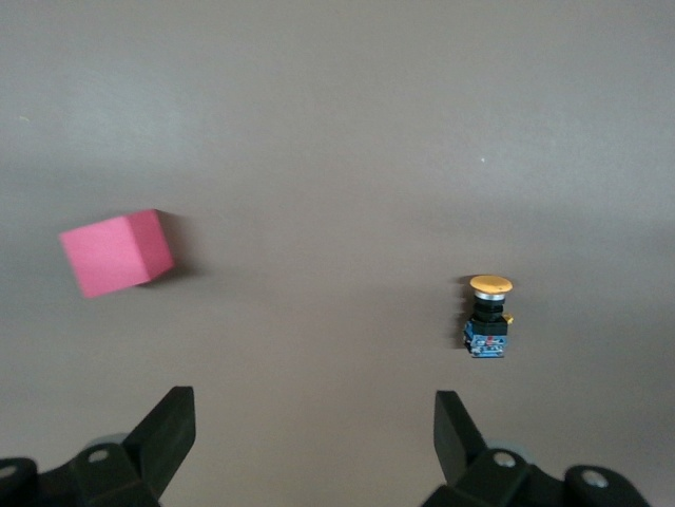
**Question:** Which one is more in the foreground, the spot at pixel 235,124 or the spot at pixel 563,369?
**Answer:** The spot at pixel 235,124

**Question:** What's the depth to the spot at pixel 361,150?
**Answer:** About 38.6 centimetres

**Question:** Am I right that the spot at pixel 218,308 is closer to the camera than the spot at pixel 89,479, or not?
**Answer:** No

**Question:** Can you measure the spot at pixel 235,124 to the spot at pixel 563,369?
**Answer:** About 42.3 centimetres

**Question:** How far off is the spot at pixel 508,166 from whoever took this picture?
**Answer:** About 39.3 centimetres

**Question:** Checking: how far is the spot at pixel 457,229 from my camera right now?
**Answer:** About 40.5 centimetres

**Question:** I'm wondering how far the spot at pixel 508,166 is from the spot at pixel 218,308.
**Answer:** About 31.9 centimetres

